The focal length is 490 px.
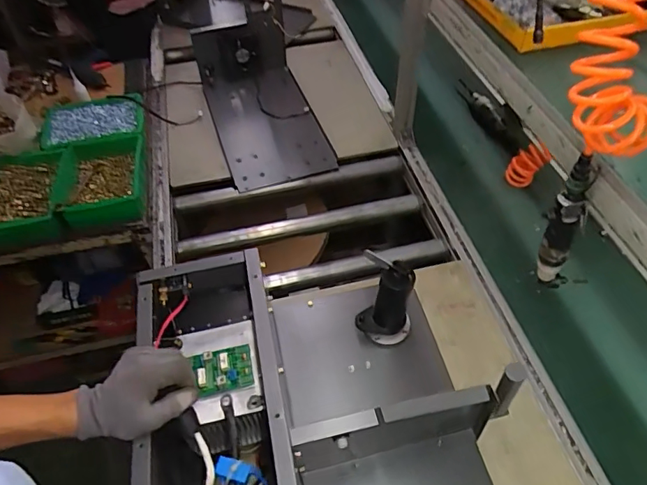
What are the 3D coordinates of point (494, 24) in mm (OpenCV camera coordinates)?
(307, -391, 870)

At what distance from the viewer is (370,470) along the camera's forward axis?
776mm

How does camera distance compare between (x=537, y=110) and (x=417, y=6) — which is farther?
(x=417, y=6)

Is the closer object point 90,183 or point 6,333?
point 90,183

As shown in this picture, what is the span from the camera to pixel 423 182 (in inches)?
47.64

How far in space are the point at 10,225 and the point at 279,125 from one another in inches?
26.54

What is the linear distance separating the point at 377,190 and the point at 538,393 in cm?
61.5

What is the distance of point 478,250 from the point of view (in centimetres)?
103.9

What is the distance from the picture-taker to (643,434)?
0.76m

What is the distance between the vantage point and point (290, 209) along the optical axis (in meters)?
1.25

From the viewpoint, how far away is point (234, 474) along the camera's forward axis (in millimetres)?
569

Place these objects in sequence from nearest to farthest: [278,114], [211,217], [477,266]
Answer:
[477,266]
[211,217]
[278,114]

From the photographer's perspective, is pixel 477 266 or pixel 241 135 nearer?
pixel 477 266

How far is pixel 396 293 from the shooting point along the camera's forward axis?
27.94 inches

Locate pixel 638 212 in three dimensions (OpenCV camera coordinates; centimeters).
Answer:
(37.8, -3.6, 58.2)

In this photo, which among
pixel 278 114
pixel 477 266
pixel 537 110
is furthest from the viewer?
pixel 278 114

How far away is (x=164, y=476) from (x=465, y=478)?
47.2 centimetres

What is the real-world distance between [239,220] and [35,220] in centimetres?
44.4

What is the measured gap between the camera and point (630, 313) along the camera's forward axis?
0.78 m

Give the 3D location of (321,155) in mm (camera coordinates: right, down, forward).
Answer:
(-5, -219, 1232)

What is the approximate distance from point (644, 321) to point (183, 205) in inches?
37.98

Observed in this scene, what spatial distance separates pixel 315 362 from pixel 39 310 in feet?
3.03

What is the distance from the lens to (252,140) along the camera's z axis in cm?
127.1
